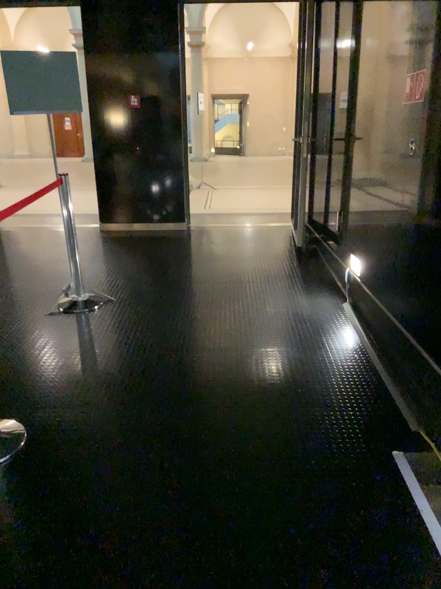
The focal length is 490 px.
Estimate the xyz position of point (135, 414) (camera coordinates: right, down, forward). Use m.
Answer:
(-0.43, 0.65, 2.51)

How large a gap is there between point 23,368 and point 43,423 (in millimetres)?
646

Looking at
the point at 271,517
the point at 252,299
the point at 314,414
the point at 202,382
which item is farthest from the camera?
the point at 252,299

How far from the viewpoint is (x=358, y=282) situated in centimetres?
354

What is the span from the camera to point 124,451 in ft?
7.37

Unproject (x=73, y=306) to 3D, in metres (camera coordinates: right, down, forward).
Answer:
(-1.13, 0.14, 3.79)

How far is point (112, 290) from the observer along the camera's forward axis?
420 centimetres

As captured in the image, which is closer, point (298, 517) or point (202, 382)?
point (298, 517)

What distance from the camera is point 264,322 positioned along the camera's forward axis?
3527 millimetres

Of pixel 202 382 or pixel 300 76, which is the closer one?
pixel 202 382

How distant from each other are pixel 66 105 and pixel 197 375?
6.89ft

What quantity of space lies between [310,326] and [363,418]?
41.6 inches

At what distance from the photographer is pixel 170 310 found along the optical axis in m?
3.77

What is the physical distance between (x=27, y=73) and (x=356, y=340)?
2855mm

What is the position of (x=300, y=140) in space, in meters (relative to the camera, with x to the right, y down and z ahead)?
(0.78, -1.41, 4.69)

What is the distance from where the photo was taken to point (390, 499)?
194 cm

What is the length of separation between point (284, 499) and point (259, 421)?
502 mm

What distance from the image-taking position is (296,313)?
366 centimetres

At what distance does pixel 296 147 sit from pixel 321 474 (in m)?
3.44

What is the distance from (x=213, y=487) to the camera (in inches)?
79.7

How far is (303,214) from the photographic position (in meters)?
4.85

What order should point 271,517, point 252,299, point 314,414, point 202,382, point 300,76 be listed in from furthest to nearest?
point 300,76 → point 252,299 → point 202,382 → point 314,414 → point 271,517

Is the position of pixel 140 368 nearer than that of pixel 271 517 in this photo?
No
